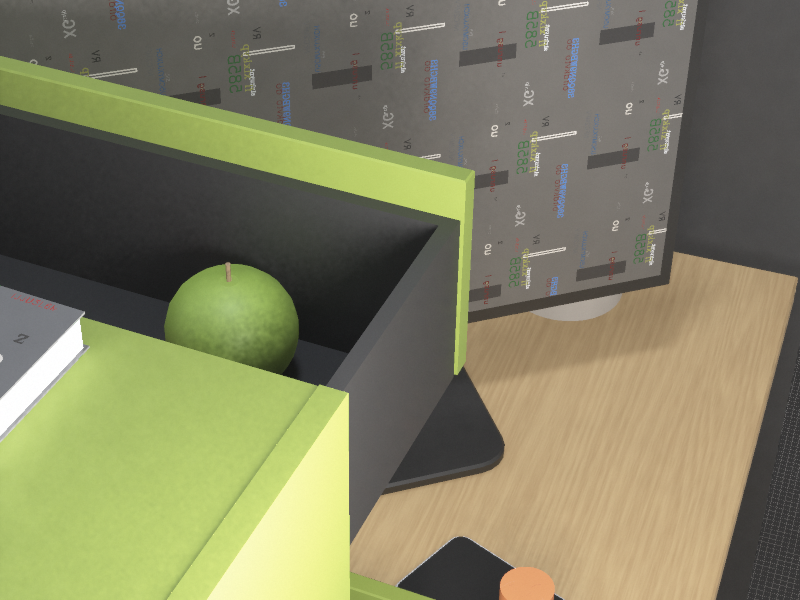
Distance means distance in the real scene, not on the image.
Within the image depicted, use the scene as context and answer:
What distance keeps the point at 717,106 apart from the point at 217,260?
2.272ft

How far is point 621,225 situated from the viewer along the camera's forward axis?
1220mm

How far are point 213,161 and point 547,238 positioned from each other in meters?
0.418

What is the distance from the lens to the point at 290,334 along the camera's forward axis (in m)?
0.823

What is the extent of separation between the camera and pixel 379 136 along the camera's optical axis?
3.624ft

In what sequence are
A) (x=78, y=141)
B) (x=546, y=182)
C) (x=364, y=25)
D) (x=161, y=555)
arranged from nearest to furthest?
(x=161, y=555) < (x=78, y=141) < (x=364, y=25) < (x=546, y=182)

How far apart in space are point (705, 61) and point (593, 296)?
0.281 meters

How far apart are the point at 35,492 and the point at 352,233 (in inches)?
10.55

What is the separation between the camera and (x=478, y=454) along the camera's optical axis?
3.988 feet

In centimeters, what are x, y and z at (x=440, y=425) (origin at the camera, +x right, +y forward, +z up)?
(3.0, 124.0, -9.4)

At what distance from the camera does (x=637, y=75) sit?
1.142 meters

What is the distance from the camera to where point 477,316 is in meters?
1.230

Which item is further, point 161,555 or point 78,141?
point 78,141

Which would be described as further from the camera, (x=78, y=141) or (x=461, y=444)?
(x=461, y=444)

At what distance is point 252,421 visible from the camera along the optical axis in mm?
631

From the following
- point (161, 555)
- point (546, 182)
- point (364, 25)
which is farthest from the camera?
point (546, 182)

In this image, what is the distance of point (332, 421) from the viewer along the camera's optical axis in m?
0.635

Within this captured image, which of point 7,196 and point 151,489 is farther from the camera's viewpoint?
point 7,196

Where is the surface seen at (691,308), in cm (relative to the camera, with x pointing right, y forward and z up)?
(24.0, 137.2, -0.7)

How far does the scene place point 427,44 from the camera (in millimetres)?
1073

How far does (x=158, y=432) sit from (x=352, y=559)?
21.22 inches

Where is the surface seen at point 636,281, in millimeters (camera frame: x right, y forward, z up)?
(179, 1259, 14)

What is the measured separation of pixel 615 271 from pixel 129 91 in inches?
19.88
